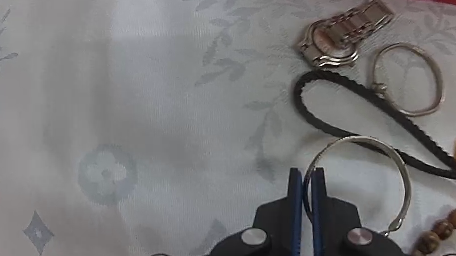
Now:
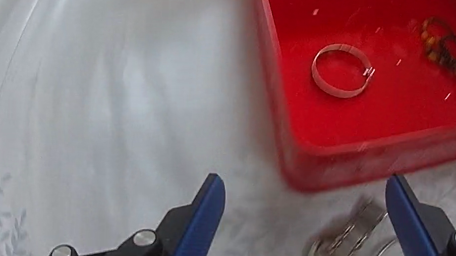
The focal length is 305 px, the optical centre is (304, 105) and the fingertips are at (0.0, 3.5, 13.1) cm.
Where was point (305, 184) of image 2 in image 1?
out of view
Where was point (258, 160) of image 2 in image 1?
out of view
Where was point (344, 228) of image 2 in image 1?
[346, 13]
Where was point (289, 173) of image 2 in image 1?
out of view
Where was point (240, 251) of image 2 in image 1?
[230, 22]
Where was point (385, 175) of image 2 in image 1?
out of view
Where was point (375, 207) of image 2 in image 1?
[380, 7]
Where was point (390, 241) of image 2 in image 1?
[394, 47]
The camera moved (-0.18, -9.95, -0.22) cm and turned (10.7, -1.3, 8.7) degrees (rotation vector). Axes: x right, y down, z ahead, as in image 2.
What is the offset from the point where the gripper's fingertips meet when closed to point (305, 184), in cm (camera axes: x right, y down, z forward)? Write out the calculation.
In image 1: out of view, so can't triangulate
Depth ≈ 18.0 cm
Right of the camera = (x − centre x) × depth ÷ focal length = (305 − 304) × 18.0 ÷ 305 = 0.1 cm
Down from the camera = (y − centre y) × depth ÷ focal length = (184 − 105) × 18.0 ÷ 305 = 4.7 cm
From the fingertips = (right, down, depth) − fingertips = (0.1, 4.7, 18.0) − (0.0, 3.5, 13.1) = (0.1, 1.2, 4.9) cm
Between the fingers? no
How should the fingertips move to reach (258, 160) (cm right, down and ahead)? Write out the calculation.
In image 1: out of view, so can't triangulate
Depth ≈ 20.3 cm
Right of the camera = (x − centre x) × depth ÷ focal length = (258 − 304) × 20.3 ÷ 305 = -3.1 cm
Down from the camera = (y − centre y) × depth ÷ focal length = (160 − 105) × 20.3 ÷ 305 = 3.7 cm
From the fingertips = (right, down, depth) − fingertips = (-3.1, 3.7, 20.3) − (0.0, 3.5, 13.1) = (-3.1, 0.2, 7.2) cm
Between the fingers? no
